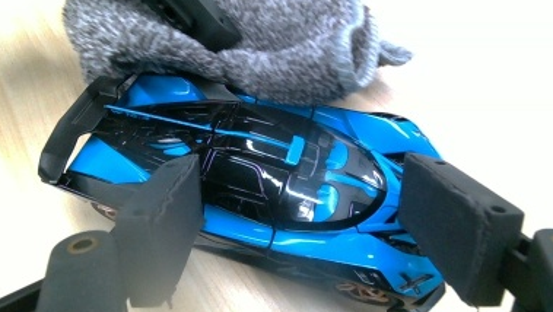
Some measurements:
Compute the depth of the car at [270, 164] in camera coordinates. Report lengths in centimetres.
10.2 cm.
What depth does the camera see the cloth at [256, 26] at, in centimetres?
13.3 cm.
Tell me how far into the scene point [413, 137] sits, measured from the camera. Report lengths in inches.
4.6 in.
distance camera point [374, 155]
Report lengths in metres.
0.115 m.
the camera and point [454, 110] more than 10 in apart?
No.
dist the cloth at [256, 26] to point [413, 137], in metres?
0.078 m.
